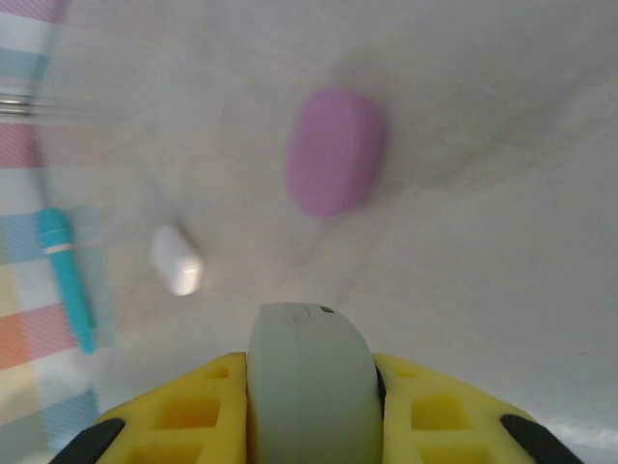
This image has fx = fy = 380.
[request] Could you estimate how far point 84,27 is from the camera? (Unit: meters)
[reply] 0.427 meters.
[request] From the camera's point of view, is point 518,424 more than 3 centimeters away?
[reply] Yes.
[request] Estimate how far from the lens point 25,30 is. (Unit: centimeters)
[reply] 53.9 centimeters.
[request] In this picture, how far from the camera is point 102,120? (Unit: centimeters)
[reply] 42.8 centimeters.
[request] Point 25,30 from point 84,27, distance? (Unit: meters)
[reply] 0.196 meters.
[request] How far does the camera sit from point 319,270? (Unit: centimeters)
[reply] 21.8 centimeters.
